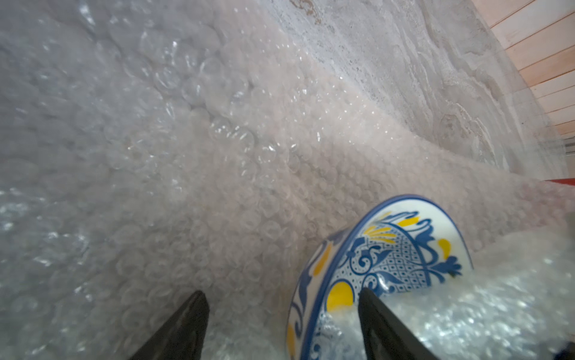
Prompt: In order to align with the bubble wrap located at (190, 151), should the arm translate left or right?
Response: left

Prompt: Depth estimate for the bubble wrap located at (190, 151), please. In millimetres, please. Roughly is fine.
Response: 102 millimeters

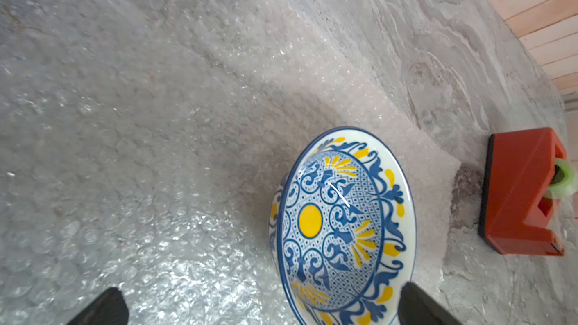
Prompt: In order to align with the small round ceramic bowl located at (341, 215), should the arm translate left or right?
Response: right

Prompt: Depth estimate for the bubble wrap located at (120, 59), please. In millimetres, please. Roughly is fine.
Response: 163 millimeters

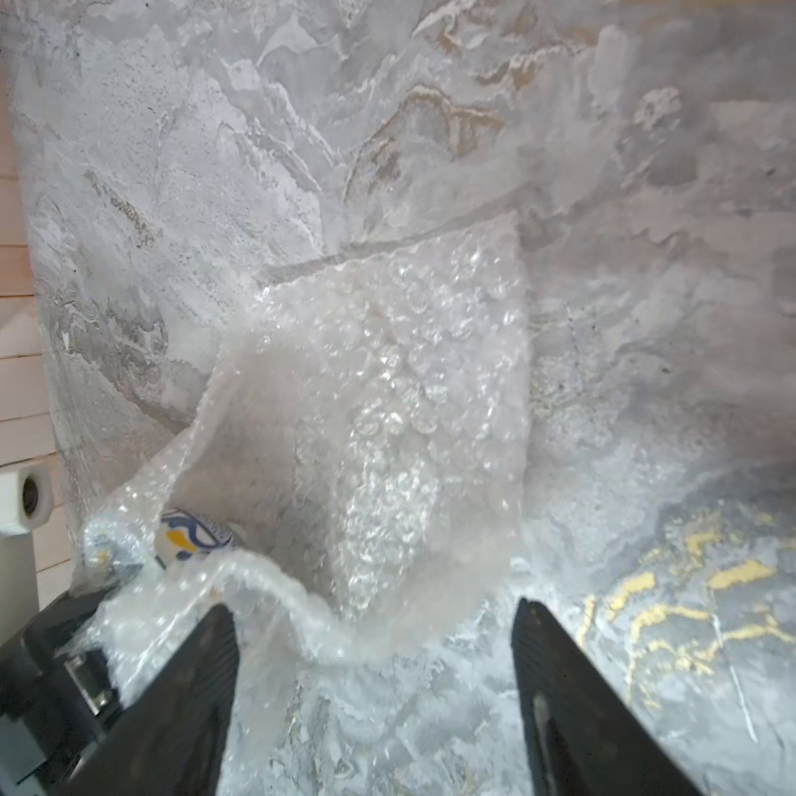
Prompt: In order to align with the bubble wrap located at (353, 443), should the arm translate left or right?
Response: left

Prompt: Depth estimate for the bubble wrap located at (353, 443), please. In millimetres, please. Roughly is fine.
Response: 196 millimeters

